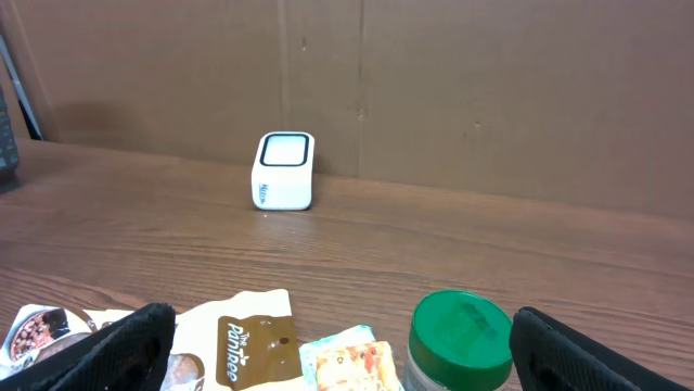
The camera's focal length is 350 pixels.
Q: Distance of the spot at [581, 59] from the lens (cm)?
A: 49 centimetres
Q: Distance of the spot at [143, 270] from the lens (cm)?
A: 40 centimetres
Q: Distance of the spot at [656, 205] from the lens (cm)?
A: 53 centimetres
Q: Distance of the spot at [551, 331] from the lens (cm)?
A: 8 centimetres
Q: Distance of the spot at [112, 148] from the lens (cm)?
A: 83 centimetres
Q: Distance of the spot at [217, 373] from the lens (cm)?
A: 25 centimetres
